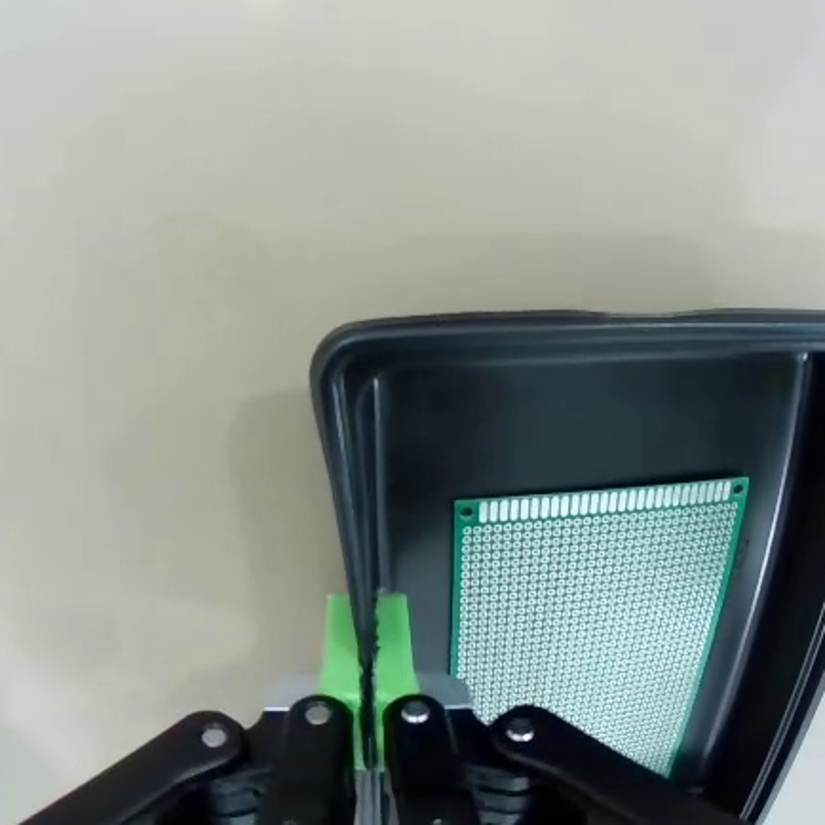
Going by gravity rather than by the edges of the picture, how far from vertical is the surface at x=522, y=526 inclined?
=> ~87°
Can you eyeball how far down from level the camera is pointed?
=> ~69°
